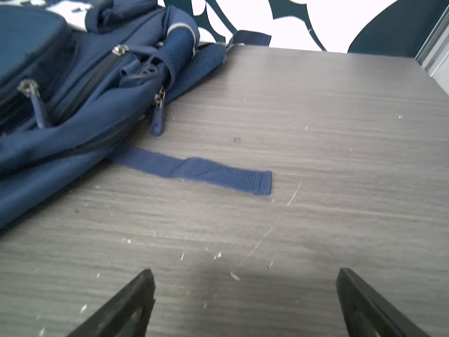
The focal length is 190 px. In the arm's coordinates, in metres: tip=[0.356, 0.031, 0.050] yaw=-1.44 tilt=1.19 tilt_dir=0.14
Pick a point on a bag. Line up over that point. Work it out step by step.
Bag: at (77, 84)
Spot straight below the gripper: (246, 294)
Gap right in the picture ≈ -0.159 m
Gap up in the picture ≈ 0.149 m
Picture right, in the arm's axes = (cos(yaw), sin(yaw)) = (cos(-1.44), sin(-1.44)) = (0.130, -0.991)
Picture up, in the arm's axes = (-sin(yaw), cos(yaw)) = (0.991, 0.130)
Move = gap right × picture right + gap up × picture up = -0.159 × (0.130, -0.991) + 0.149 × (0.991, 0.130) = (0.127, 0.177) m
Target = tip + move = (0.356, 0.031) + (0.127, 0.177) = (0.483, 0.208) m
Distance to move = √(0.127² + 0.177²) = 0.218 m
Lined up already (within 0.02 m)? 0.218 ≥ 0.02, so no
